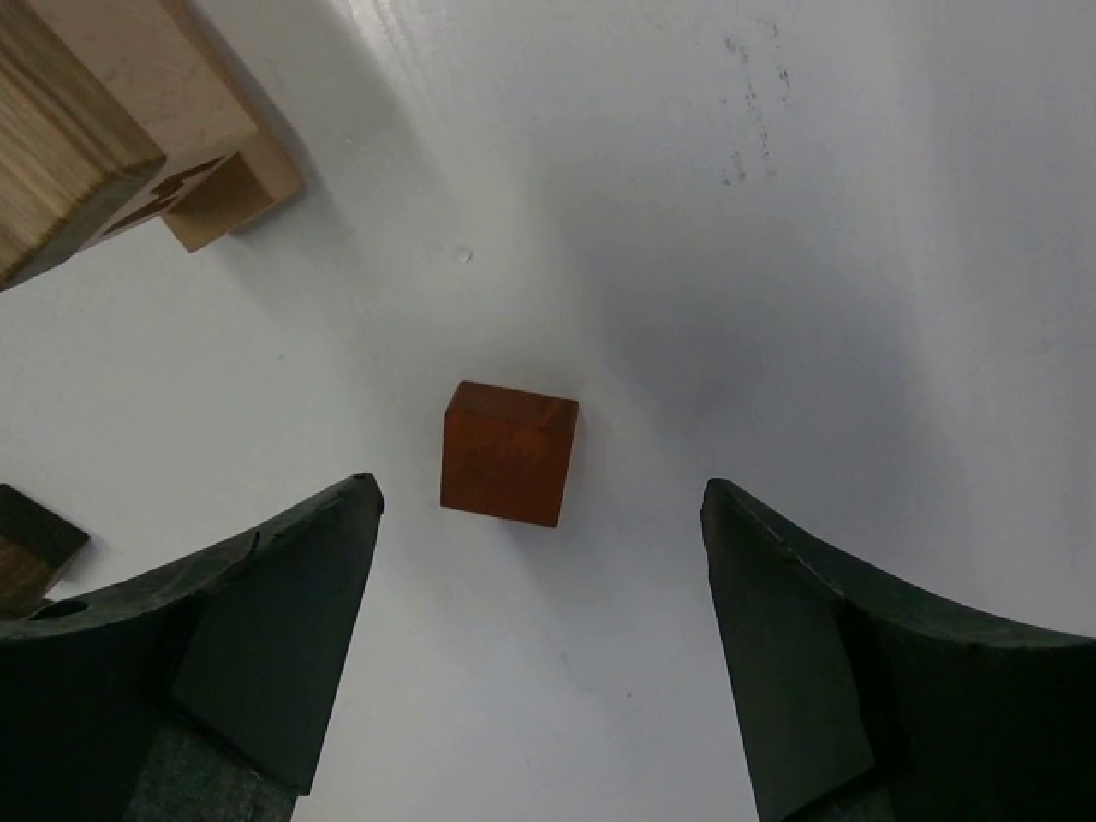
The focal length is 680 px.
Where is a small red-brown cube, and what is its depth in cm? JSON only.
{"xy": [507, 452], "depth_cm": 15.8}
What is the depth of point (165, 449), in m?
0.188
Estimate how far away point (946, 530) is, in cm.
17.1
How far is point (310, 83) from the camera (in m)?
0.132
